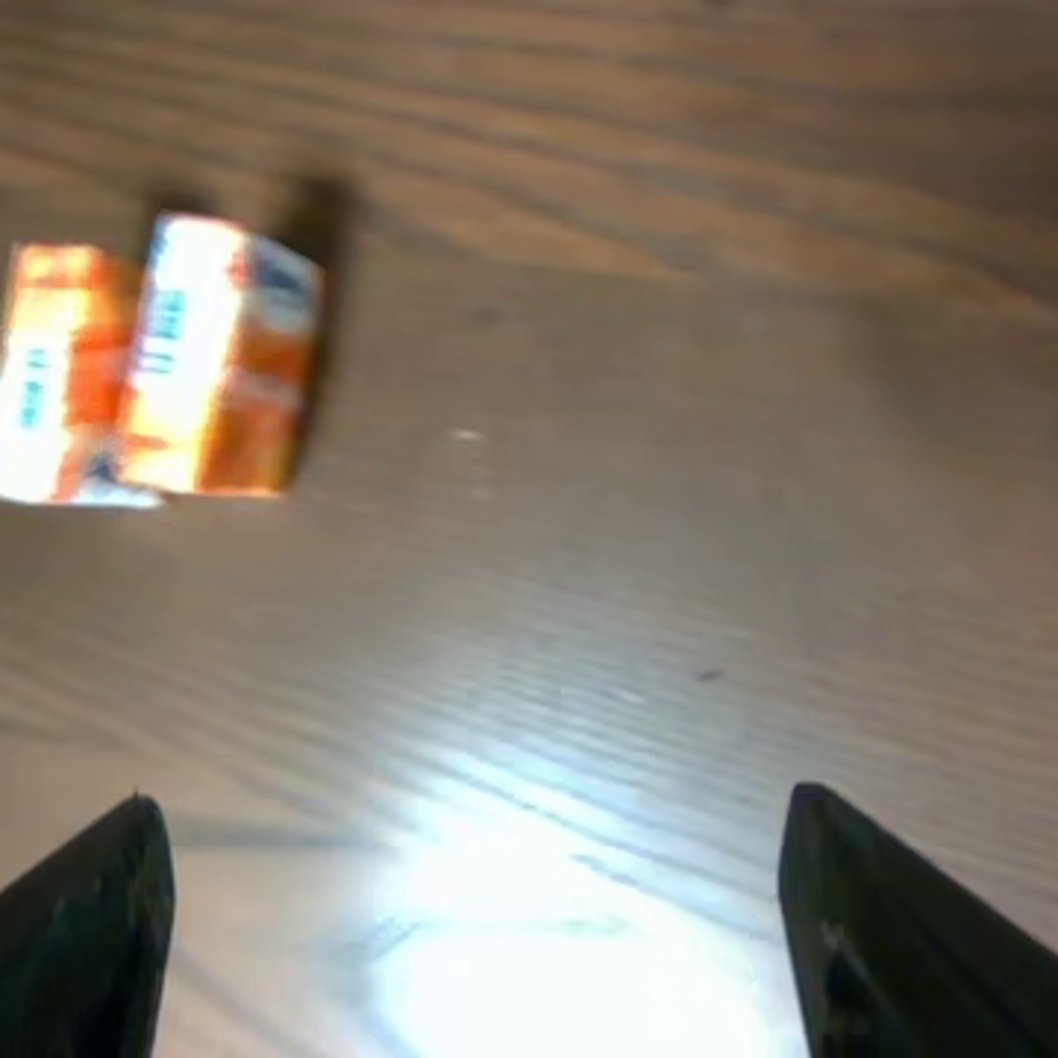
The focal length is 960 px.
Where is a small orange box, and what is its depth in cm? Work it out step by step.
Pixel: (236, 292)
Edges: (198, 491), (244, 233)
Span in pixels = √((244 − 198)² + (491 − 233)²) = 262 px
True span ≈ 6.9 cm
Distance from the camera = focal length × true span / span in pixels = 960 × 6.9 / 262 = 25.3 cm
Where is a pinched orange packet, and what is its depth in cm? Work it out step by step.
Pixel: (60, 380)
Edges: (68, 500), (80, 248)
Span in pixels = √((80 − 68)² + (500 − 248)²) = 252 px
True span ≈ 7.2 cm
Distance from the camera = focal length × true span / span in pixels = 960 × 7.2 / 252 = 27.4 cm
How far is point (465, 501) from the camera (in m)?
0.281
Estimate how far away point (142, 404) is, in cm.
25.9
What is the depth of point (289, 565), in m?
0.302
